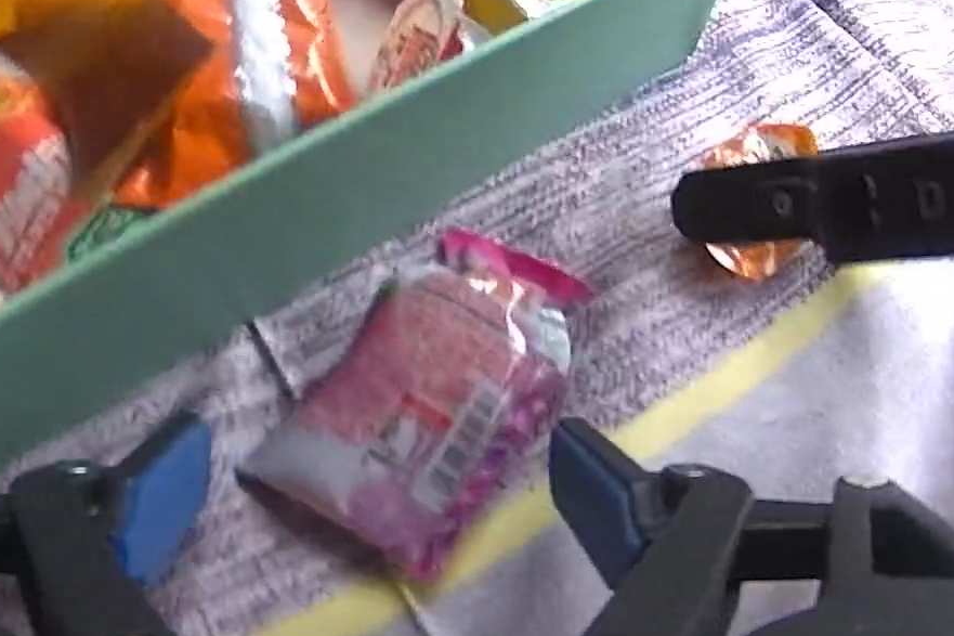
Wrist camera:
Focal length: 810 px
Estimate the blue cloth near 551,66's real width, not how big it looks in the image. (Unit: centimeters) No blue cloth in view.
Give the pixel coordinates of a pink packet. 431,406
